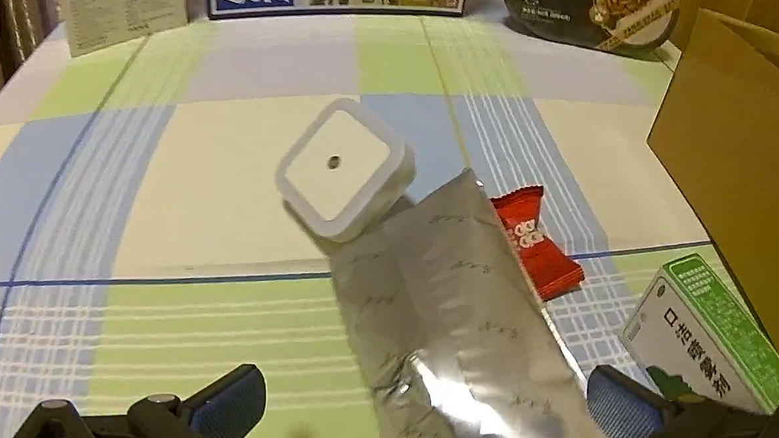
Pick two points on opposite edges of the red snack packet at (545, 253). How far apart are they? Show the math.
Physical span ≈ 6.1 cm
Endpoints: (515, 190), (564, 291)
Apparent span = sqrt((564 - 515)^2 + (291 - 190)^2) = 112 px
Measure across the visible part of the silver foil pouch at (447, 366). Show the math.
Physical span ≈ 7.3 cm
Endpoints: (375, 404), (546, 316)
Apparent span = sqrt((546 - 375)^2 + (404 - 316)^2) = 192 px
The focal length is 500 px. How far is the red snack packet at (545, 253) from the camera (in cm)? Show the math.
Distance from the camera = focal length * physical span / apparent span = 500 * 6.1 / 112 = 27.2 cm
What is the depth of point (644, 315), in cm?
22.8
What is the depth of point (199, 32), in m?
0.422
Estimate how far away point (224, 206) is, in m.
0.272
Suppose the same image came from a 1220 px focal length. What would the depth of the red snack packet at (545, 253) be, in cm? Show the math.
Distance from the camera = focal length * physical span / apparent span = 1220 * 6.1 / 112 = 66.4 cm
